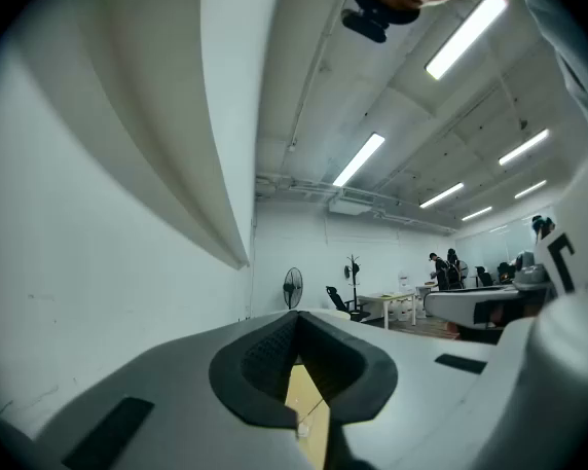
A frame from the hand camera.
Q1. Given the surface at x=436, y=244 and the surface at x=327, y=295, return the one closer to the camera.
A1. surface at x=327, y=295

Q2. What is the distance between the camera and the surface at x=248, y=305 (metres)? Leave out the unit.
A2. 2.74

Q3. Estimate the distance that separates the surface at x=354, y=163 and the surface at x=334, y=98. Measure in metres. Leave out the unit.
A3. 0.95

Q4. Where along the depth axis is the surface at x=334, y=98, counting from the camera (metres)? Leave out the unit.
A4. 1.51

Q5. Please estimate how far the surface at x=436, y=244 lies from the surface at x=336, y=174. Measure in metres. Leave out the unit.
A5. 5.24

